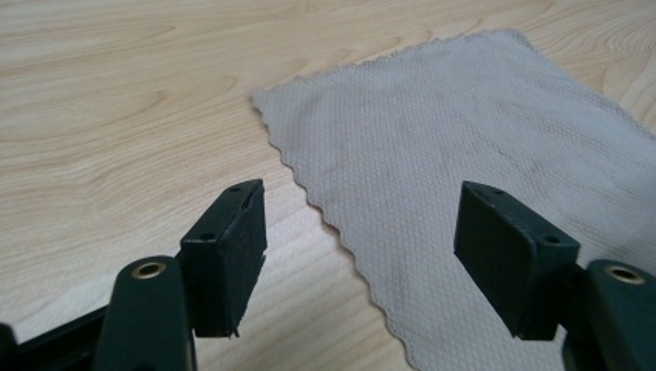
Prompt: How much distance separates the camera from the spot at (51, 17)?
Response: 8.3 inches

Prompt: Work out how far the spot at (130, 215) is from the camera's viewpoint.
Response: 5.8 inches

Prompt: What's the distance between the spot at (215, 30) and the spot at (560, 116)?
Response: 9.8 inches

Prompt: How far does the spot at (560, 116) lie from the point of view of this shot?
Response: 9.3 inches

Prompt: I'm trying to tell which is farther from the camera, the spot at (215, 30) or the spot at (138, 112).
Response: the spot at (215, 30)

